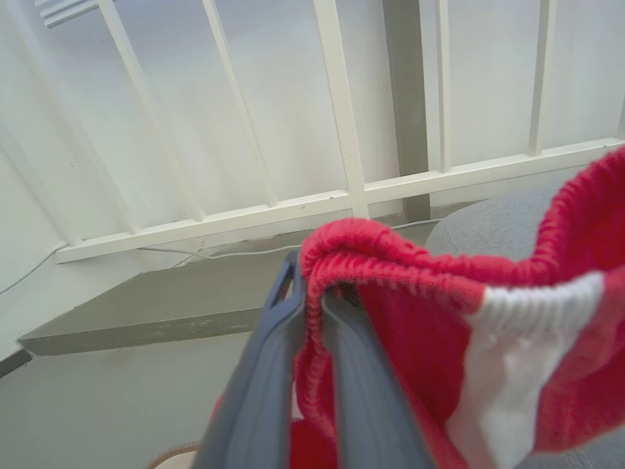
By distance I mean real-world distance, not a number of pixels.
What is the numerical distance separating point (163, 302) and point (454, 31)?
0.996 metres

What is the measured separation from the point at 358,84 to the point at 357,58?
0.062 m

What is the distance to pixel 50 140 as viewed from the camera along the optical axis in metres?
0.769

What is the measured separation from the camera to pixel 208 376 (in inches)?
27.43

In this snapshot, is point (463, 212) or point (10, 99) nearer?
point (463, 212)

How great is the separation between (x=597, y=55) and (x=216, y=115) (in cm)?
97.4

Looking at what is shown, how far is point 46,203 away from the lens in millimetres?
780

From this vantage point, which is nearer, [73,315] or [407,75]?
[407,75]

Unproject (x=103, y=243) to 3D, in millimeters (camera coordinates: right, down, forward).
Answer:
(-554, 25, 820)

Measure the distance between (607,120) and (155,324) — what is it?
4.223 feet

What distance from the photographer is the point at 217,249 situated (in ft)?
3.426

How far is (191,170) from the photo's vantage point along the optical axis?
3.188 ft

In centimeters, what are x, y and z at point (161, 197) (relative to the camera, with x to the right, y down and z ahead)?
(-49.5, -12.0, 102.3)

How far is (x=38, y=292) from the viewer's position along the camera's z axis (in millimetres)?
842

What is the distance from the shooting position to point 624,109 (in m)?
0.644

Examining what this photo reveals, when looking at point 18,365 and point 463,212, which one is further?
point 18,365

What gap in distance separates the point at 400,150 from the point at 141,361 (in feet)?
2.850

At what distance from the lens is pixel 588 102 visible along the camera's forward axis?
2.671ft

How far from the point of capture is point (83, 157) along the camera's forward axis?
0.830 metres

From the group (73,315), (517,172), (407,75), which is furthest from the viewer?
(73,315)

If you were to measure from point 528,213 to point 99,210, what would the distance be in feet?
3.321

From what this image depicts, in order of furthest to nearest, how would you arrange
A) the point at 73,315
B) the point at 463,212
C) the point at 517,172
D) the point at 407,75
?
1. the point at 73,315
2. the point at 407,75
3. the point at 517,172
4. the point at 463,212

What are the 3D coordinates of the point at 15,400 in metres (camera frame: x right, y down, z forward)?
(-0.754, 0.424, 0.751)
